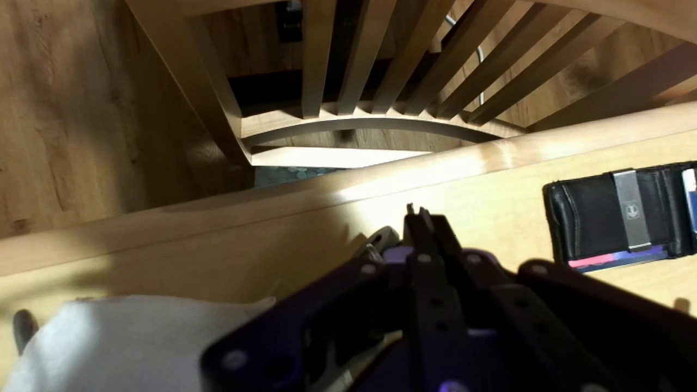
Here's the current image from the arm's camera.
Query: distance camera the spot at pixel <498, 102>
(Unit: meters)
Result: I'd say 0.485 m.
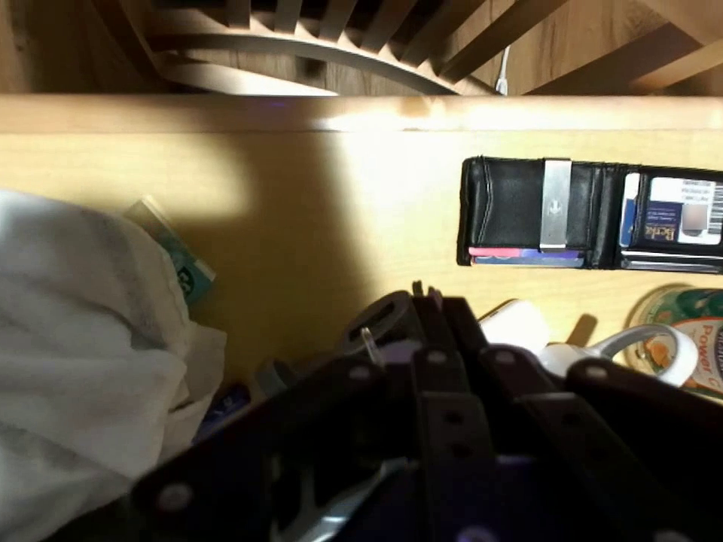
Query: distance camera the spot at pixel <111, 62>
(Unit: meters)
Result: I'd say 1.104 m.
